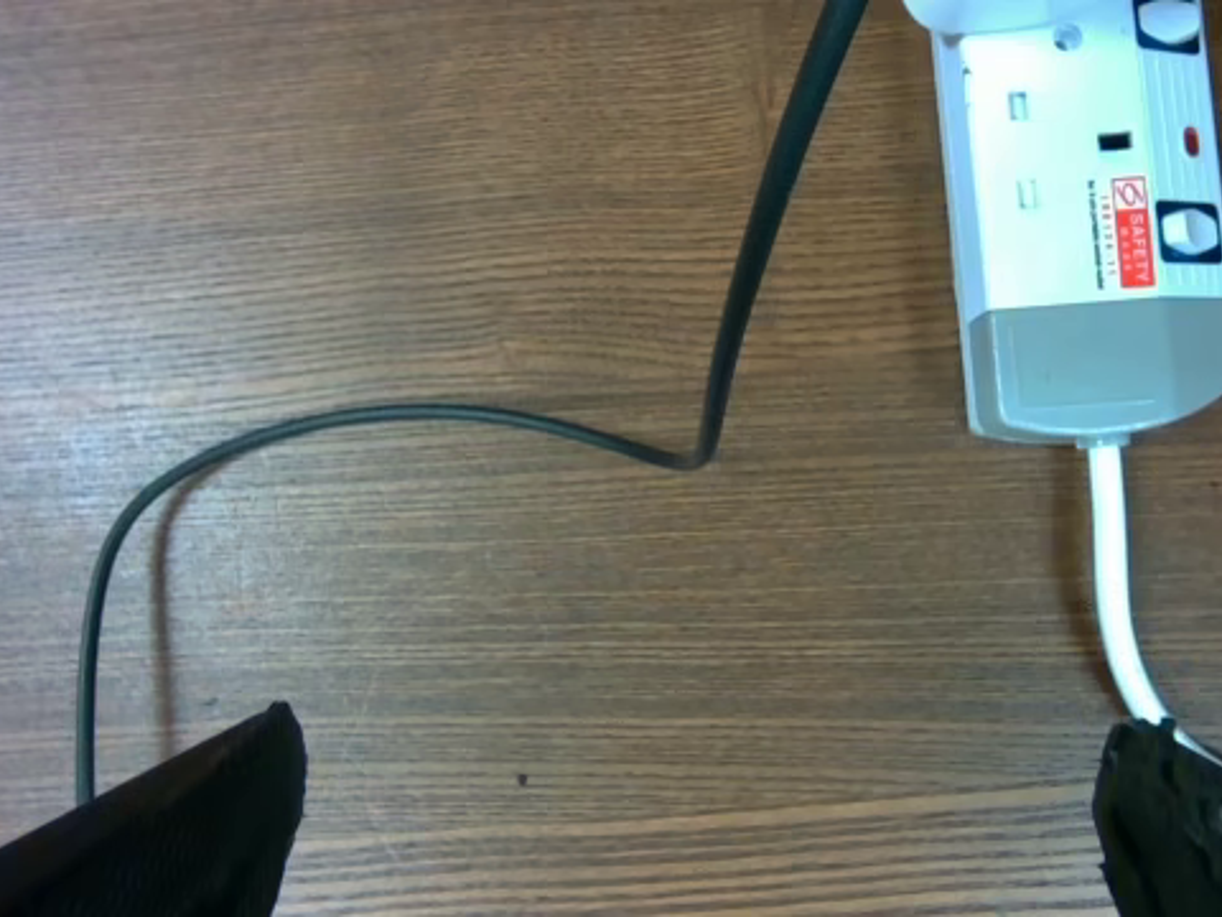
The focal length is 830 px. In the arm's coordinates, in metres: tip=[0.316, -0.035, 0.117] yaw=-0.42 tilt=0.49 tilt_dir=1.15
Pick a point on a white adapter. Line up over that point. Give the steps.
White adapter: at (1075, 92)
Spot straight below the gripper: (703, 617)
Error right in the image ≈ 0.090 m
Error up in the image ≈ 0.131 m
Image right, in the arm's axes = (cos(yaw), sin(yaw)) = (cos(-0.42), sin(-0.42)) = (0.913, -0.408)
Image up, in the arm's axes = (-sin(yaw), cos(yaw)) = (0.408, 0.913)
Move = error right * image right + error up * image up = 0.090 * (0.913, -0.408) + 0.131 * (0.408, 0.913) = (0.136, 0.083) m
Target = tip + move = (0.316, -0.035) + (0.136, 0.083) = (0.452, 0.048) m
Length of the move = sqrt(0.136^2 + 0.083^2) = 0.159 m
Lined up before moving (within 0.02 m)? 0.159 >= 0.02, so no
